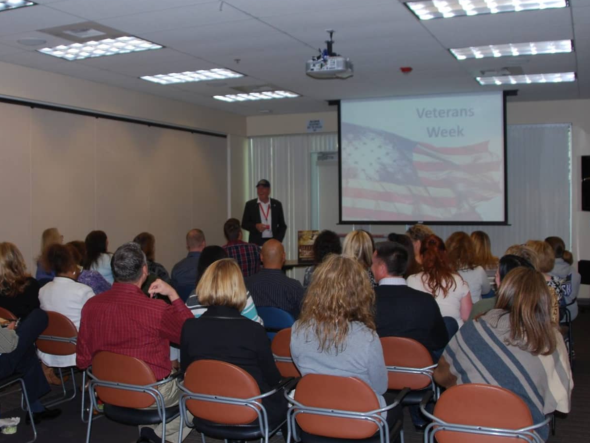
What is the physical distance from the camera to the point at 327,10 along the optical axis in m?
5.51

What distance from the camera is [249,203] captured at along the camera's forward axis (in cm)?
1026

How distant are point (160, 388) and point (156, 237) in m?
6.32

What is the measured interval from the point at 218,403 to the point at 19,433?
2.08 m

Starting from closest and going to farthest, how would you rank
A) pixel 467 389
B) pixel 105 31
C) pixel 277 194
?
pixel 467 389
pixel 105 31
pixel 277 194

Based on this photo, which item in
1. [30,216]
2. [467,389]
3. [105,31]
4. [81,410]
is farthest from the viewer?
[30,216]

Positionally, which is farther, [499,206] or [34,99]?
[499,206]

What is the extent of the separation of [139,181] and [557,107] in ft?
21.9

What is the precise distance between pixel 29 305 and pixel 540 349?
3754 mm

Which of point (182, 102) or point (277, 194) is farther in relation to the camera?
point (277, 194)

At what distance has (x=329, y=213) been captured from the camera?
12.1m

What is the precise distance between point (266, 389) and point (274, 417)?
15cm

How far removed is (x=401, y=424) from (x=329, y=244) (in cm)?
200

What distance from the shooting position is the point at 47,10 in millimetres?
5359

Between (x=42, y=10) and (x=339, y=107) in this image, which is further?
(x=339, y=107)

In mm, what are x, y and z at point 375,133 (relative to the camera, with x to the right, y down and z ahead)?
(1237, -1356, 10202)

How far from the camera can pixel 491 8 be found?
221 inches

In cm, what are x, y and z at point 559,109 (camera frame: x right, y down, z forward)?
(422, -179, 1070)

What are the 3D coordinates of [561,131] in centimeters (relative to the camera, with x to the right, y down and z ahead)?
(426, -144, 1073)

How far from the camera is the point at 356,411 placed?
3.06 metres

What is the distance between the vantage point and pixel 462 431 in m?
2.89

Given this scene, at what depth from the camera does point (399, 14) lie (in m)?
5.67

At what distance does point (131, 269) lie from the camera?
3.70 metres
